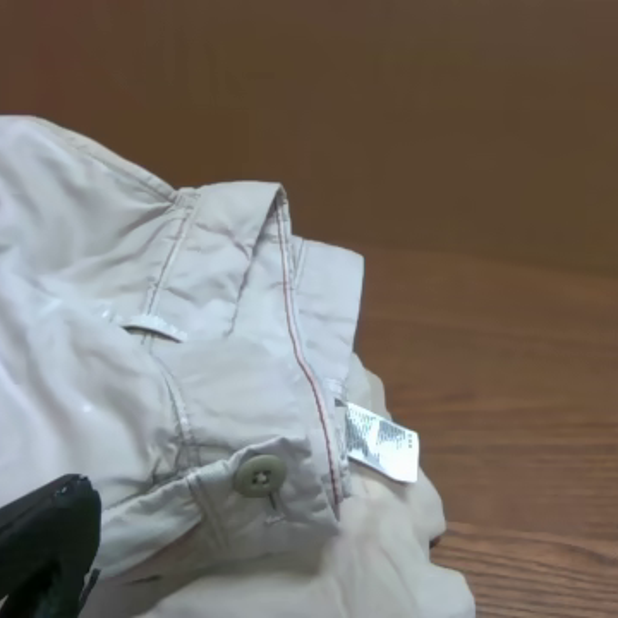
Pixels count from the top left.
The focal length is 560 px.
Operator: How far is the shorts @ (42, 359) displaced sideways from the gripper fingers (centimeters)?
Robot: 11.4 to the left
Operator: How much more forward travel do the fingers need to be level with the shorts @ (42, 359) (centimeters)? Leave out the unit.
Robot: 9.6
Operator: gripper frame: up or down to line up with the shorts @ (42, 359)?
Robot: down
